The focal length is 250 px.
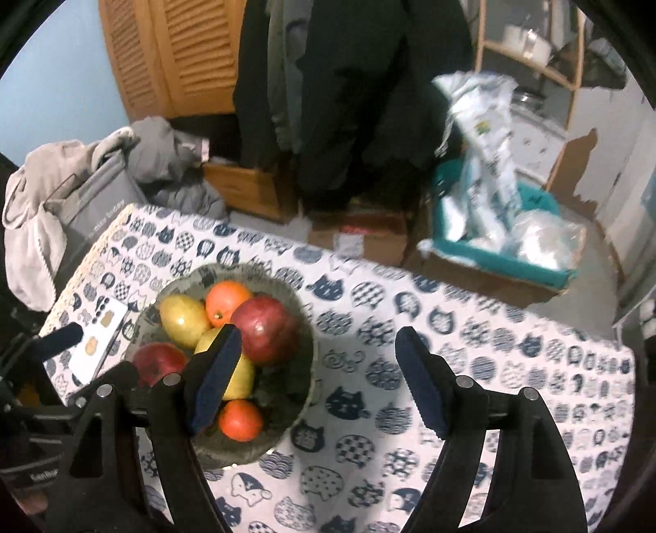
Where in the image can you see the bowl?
[304, 394]

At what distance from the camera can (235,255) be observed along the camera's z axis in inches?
13.95

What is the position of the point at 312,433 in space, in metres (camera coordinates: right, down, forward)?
(-0.005, 0.166, 0.211)

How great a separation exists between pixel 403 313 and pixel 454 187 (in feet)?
1.24

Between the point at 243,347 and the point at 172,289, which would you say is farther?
the point at 172,289

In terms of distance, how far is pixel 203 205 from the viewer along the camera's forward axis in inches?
32.81

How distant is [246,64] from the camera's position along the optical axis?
0.40 m

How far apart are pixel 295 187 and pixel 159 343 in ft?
2.40

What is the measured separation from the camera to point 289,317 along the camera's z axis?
0.24 m

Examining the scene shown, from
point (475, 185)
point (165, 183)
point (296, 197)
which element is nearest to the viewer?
point (475, 185)

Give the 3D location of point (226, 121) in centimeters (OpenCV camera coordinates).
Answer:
(-32.4, -51.5, 75.8)

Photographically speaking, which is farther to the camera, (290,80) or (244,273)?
(290,80)

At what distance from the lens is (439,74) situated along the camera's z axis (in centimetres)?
32.3

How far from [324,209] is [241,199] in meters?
0.31

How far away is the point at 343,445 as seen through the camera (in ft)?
0.65

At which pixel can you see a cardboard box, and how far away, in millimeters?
(361,238), 665 millimeters

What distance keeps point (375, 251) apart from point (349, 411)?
1.632 feet

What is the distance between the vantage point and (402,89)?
37.4 centimetres

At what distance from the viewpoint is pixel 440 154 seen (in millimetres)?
369
